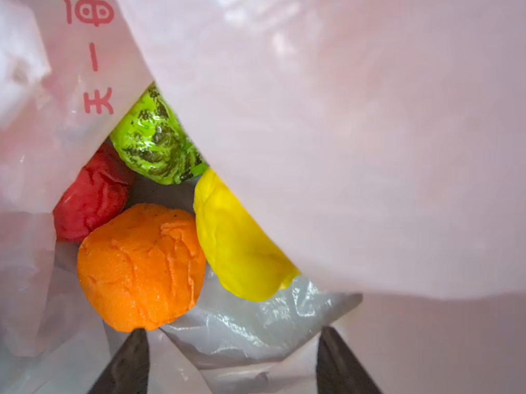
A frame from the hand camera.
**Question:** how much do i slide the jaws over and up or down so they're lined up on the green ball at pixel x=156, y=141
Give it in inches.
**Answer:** left by 1.4, up by 0.3

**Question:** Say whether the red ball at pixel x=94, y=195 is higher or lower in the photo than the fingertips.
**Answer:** higher

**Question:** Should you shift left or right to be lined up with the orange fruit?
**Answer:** left

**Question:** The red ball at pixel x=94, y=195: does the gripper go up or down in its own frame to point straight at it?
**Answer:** down

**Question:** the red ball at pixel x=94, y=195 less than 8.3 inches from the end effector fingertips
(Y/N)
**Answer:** Y

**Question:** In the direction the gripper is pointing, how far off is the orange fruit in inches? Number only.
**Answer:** 3.1

